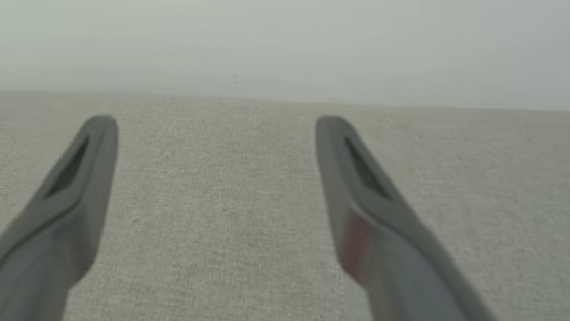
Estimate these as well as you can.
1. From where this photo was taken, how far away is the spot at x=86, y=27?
~24.9 inches
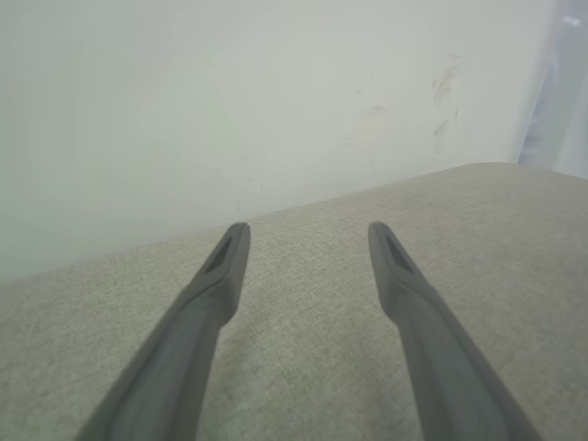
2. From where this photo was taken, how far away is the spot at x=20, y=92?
~10.9 inches
